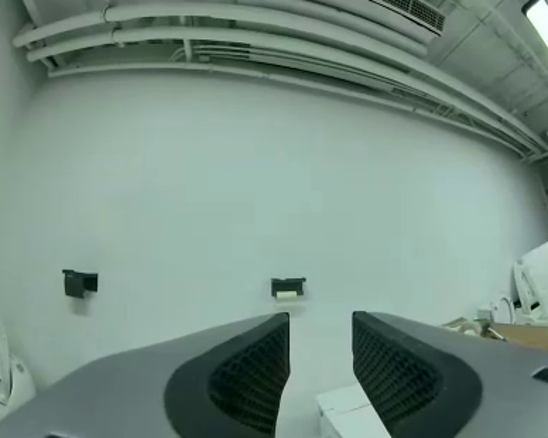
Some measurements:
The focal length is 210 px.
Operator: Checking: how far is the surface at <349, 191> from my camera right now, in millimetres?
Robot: 1383 millimetres.
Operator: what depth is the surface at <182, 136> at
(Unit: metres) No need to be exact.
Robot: 1.34 metres.
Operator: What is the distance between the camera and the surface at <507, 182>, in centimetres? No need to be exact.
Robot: 172 centimetres.
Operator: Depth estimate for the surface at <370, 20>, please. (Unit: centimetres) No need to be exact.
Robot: 103 centimetres.
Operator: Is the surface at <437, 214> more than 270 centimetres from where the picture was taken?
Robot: No.
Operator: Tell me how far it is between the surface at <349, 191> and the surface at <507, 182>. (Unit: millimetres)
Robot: 2515 millimetres.
